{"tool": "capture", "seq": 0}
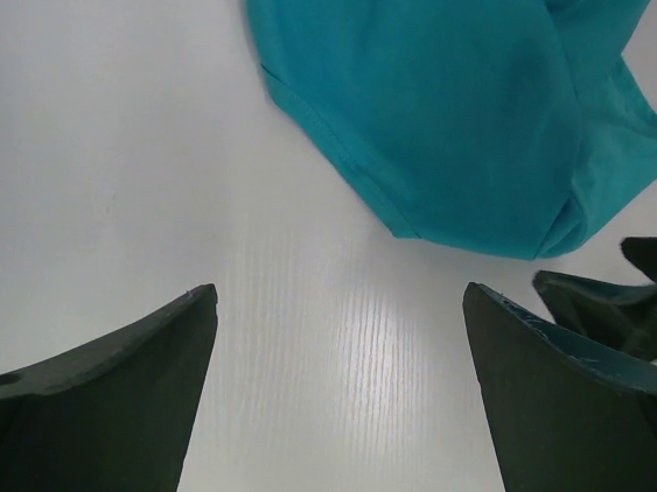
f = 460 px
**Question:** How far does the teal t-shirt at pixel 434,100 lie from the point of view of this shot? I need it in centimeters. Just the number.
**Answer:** 30.4

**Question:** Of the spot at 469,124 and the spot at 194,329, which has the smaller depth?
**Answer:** spot at 194,329

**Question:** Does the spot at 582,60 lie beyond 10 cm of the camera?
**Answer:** Yes

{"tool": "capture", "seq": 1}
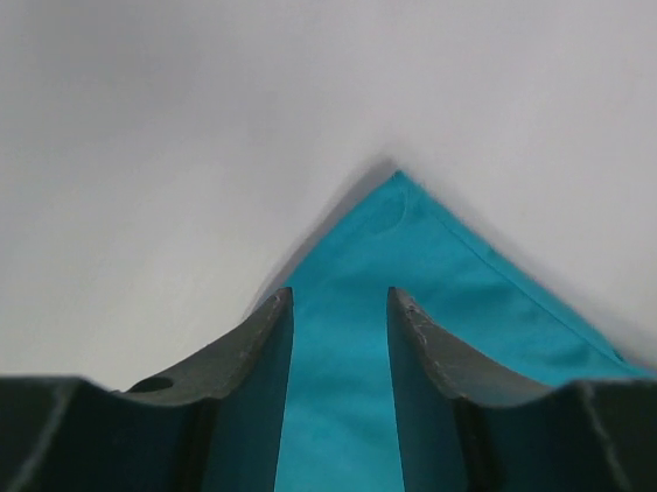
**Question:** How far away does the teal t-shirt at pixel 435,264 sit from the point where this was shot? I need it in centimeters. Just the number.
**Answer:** 24.6

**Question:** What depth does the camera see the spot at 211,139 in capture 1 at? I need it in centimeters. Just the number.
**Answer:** 23.7

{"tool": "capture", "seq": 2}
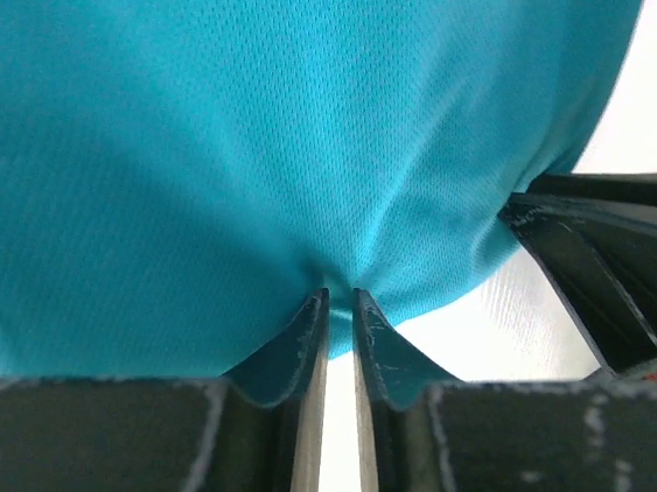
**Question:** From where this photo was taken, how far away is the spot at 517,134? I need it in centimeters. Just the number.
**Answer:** 16.2

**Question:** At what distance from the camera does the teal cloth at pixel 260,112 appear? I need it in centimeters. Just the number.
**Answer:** 10.6

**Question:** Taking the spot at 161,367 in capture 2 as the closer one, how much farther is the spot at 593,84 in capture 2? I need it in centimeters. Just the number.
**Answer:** 5.5

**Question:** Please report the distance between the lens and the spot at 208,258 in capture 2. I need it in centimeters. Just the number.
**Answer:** 11.6

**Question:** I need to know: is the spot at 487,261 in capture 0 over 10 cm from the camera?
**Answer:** Yes

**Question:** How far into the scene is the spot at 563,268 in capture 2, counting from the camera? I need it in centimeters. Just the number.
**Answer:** 16.8

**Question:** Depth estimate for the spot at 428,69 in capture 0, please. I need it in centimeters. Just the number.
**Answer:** 30.0

